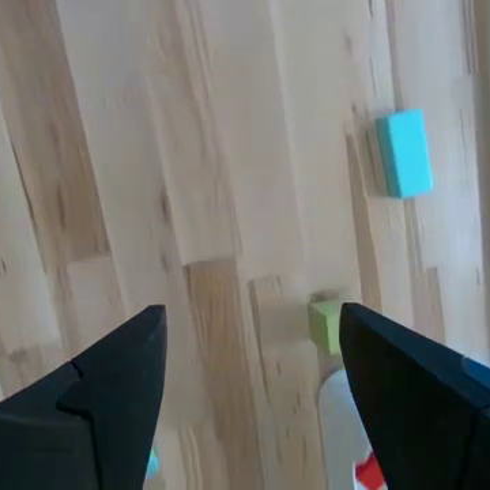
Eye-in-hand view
Teleop check: in the wrist view, should I jog up or down to line up with the teal block at <403, 142>, and how far? Answer in mm. Count up as positive.
13
How far away from the fingertips is the small yellow-green cube at <324, 311>? Answer in mm.
232
After going 400 millimeters forward, am I still short of the teal block at <403, 142>?
No.
